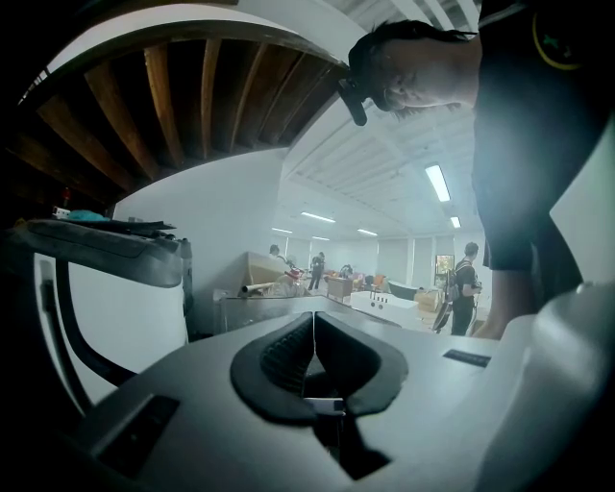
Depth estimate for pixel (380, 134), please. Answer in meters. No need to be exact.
It's about 1.26 m away.
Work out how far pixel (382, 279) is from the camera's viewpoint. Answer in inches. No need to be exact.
212 in.
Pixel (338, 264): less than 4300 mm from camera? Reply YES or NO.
NO
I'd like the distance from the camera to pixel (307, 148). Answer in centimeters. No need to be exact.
The camera is 162 cm from pixel (307, 148).
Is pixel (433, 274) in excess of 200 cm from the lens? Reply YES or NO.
YES
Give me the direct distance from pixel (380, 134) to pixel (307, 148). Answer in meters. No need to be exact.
Roughly 0.88 m in a straight line.
